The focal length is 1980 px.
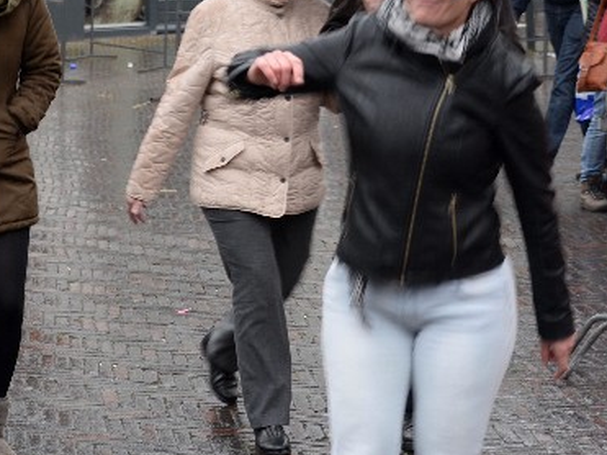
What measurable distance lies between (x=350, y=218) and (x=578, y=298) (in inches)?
172

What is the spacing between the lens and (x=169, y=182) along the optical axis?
1196cm

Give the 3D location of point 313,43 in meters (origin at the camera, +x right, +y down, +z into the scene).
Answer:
(0.02, -0.43, 4.65)

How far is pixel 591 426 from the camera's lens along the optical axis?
23.0 ft

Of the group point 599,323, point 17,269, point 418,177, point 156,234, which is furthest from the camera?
point 156,234

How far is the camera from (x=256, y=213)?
20.4 feet

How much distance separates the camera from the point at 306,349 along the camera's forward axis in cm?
801

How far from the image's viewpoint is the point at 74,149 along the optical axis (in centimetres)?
1345

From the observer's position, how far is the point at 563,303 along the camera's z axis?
4747mm

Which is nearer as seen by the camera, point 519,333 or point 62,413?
point 62,413

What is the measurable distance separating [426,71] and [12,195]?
190 cm

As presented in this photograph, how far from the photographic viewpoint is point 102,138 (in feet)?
46.1

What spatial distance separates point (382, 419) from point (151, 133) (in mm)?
1869

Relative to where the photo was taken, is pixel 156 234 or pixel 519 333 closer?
pixel 519 333

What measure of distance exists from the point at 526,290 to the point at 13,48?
382 centimetres

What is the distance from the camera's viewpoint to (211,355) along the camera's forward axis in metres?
7.05

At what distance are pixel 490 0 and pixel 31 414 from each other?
9.78 feet

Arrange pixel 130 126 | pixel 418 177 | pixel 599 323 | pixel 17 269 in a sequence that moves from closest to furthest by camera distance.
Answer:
pixel 418 177, pixel 17 269, pixel 599 323, pixel 130 126

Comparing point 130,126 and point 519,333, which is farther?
point 130,126

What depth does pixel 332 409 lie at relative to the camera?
4699mm

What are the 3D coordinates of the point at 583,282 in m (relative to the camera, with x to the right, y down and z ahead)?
(1.28, 0.25, 9.24)

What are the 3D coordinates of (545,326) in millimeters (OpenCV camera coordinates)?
(570, 233, 4735)

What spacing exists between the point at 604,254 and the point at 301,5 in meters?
3.96
